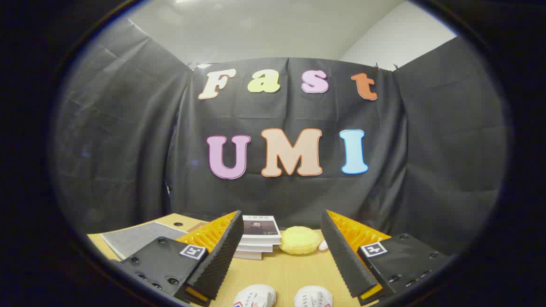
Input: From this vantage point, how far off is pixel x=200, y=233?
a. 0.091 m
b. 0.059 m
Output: a.
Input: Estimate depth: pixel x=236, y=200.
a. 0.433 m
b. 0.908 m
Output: b.
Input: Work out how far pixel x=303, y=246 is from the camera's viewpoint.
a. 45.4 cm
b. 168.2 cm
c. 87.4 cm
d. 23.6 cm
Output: a.
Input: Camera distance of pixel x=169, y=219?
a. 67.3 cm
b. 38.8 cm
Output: a.
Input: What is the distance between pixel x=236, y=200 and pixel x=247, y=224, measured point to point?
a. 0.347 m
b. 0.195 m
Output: a.
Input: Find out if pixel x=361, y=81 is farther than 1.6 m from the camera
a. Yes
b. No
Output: b.
